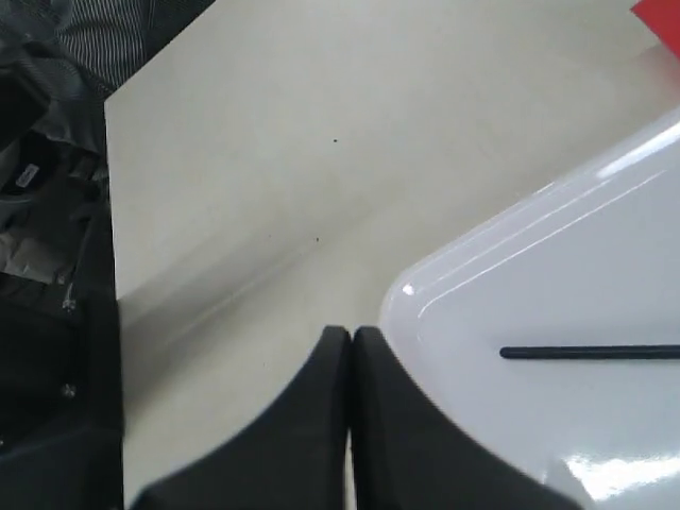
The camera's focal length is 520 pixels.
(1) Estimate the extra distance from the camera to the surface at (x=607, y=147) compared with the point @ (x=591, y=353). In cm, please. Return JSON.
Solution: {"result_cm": 4.0}
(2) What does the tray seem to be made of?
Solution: It seems to be made of smooth, glossy plastic.
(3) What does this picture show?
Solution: It shows a pale tabletop with a shallow white tray holding a thin black stick-like object, seen from above a dark gripper.
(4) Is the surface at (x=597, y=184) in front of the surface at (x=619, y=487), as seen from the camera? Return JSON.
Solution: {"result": false}
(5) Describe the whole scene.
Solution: A light-coloured table fills most of the view, with a glossy white tray on the right and a bit of something red in the upper right corner. A slim black object lies in the tray, and a dark gripper points up from the bottom edge. Off the table's left side is a dim, cluttered area with dark fabric-like shapes.
